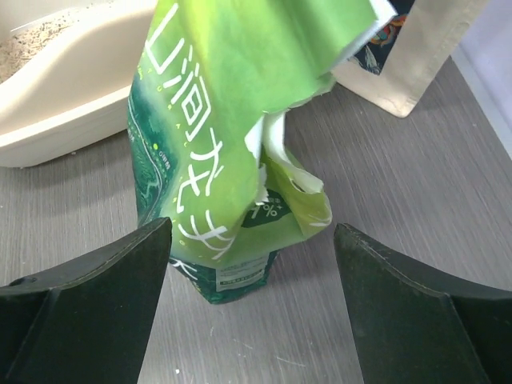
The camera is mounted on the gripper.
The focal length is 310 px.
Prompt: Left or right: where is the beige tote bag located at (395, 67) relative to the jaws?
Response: Right

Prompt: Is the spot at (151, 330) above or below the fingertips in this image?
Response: Below

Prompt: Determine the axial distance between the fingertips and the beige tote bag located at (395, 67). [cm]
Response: 26.4 cm

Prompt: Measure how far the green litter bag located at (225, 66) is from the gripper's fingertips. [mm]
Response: 83 mm

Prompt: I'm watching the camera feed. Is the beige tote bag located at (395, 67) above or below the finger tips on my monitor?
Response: Above

